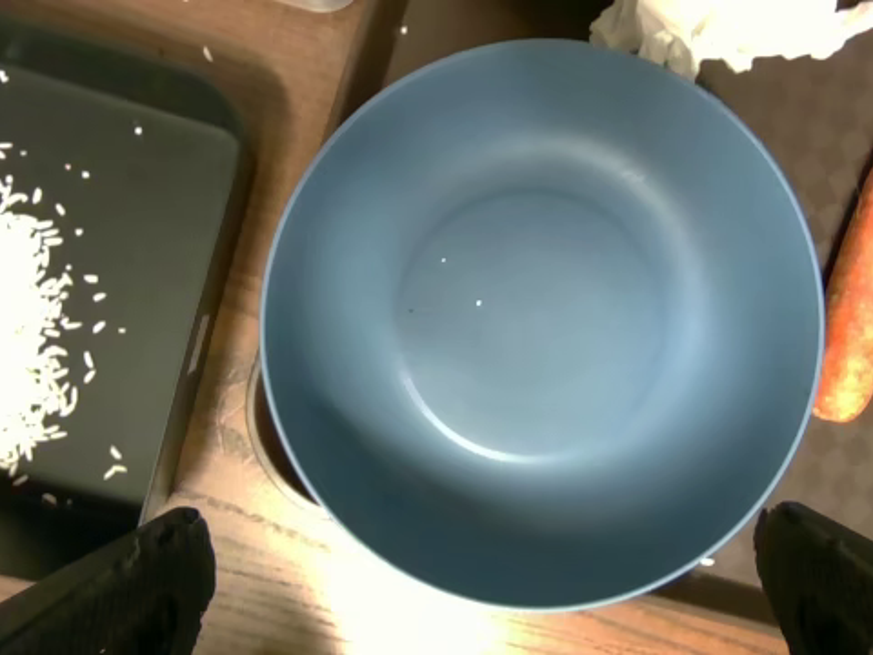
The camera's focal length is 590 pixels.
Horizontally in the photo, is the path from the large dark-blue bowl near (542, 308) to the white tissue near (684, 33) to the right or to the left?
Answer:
Right.
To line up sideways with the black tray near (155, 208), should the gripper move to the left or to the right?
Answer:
Left.
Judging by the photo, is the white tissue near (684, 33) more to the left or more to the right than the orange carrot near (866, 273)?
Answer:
Left.
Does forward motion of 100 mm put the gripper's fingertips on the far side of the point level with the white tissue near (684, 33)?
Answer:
No.
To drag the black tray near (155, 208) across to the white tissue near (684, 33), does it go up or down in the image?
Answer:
Up.
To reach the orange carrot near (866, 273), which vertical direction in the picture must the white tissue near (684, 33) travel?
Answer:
Down.
